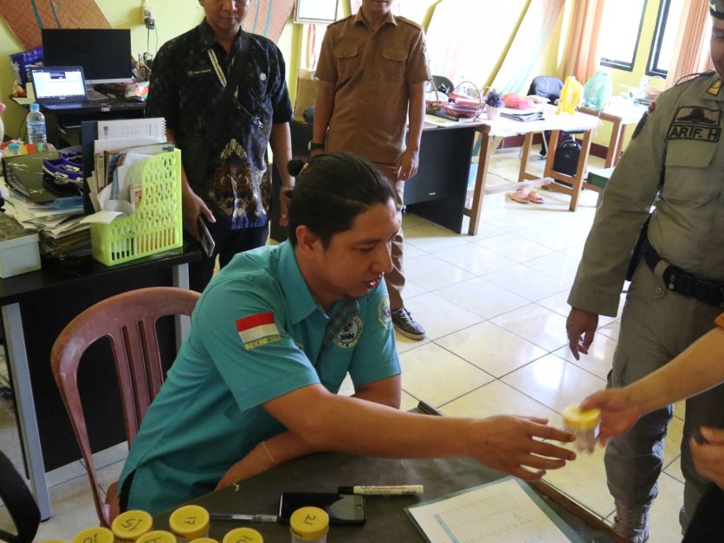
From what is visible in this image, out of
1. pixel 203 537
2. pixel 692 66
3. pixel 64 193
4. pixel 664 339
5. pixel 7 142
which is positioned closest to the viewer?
pixel 203 537

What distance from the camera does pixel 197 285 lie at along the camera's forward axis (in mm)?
2723

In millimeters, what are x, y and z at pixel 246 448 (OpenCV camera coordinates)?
(-222, 343, 1333)

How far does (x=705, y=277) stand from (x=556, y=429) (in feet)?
2.67

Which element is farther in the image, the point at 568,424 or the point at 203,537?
the point at 568,424

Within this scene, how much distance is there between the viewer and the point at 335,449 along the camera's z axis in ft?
3.97

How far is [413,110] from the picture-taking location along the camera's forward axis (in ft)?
11.1

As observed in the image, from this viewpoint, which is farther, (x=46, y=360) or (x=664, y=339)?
(x=46, y=360)

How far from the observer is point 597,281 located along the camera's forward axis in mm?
1875

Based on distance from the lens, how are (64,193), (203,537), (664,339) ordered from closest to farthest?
(203,537) < (664,339) < (64,193)

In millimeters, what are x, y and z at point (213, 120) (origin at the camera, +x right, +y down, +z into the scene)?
(-537, -550, 2542)

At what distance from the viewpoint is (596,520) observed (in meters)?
1.10

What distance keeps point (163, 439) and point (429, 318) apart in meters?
2.37

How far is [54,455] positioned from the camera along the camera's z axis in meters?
2.24

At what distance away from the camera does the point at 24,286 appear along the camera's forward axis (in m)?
1.90

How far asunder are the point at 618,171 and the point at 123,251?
4.76 feet

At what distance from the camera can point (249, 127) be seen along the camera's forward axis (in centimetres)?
261

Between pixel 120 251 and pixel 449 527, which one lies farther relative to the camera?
pixel 120 251

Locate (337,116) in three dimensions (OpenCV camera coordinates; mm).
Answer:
(-117, -768, 3397)

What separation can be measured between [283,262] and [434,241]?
347 centimetres

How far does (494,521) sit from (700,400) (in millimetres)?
956

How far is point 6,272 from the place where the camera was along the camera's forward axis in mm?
1938

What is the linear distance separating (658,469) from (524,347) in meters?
1.44
